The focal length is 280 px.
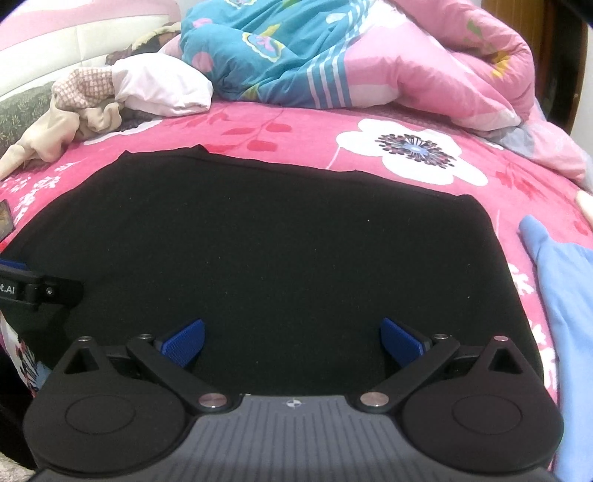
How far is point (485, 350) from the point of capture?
0.229 ft

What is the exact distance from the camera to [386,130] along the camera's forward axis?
1.449 ft

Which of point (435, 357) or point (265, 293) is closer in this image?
point (435, 357)

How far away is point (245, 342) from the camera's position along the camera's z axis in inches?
5.41

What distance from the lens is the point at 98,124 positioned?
42.0 cm

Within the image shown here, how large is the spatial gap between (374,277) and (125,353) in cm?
14.5

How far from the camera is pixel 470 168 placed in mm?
357

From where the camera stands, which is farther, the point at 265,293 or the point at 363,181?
the point at 363,181

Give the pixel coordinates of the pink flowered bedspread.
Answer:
(297, 137)

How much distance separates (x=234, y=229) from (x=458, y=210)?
0.689 ft

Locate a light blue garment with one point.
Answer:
(560, 297)

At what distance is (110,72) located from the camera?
38.5 centimetres

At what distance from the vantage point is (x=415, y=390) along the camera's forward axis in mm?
61

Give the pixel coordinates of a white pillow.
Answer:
(163, 89)

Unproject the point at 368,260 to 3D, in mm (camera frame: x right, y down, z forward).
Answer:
(50, 4, 183)

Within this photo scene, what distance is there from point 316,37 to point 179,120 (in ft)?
1.254

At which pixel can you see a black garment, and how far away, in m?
(267, 252), 0.188 m

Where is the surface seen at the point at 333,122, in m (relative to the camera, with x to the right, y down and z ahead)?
(0.070, -0.236, 0.452)

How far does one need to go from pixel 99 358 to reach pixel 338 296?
12.9 cm

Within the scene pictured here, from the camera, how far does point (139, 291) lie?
0.158 meters

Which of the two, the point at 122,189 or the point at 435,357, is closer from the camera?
the point at 435,357
